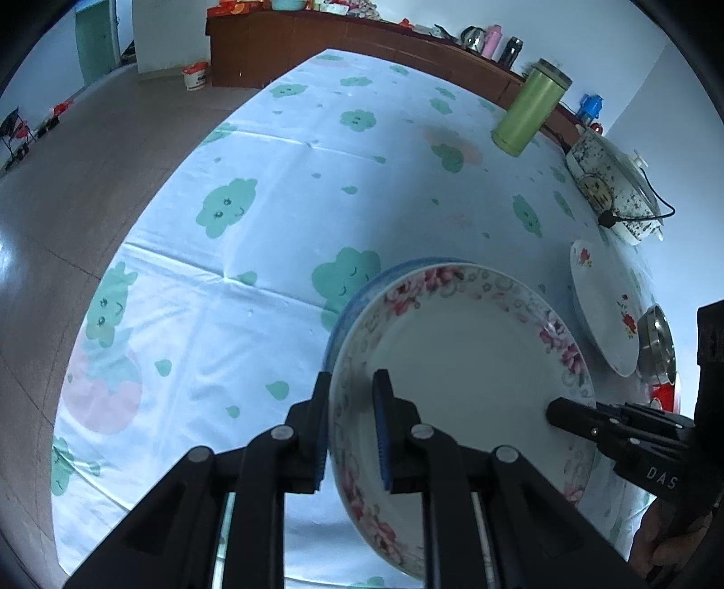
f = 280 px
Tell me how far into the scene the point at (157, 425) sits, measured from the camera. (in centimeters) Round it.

About 13 cm.

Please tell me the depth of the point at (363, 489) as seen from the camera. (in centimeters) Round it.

About 10 cm.

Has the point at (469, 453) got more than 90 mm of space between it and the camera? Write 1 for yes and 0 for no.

0

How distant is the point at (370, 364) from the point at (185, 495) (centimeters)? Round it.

About 10 cm.

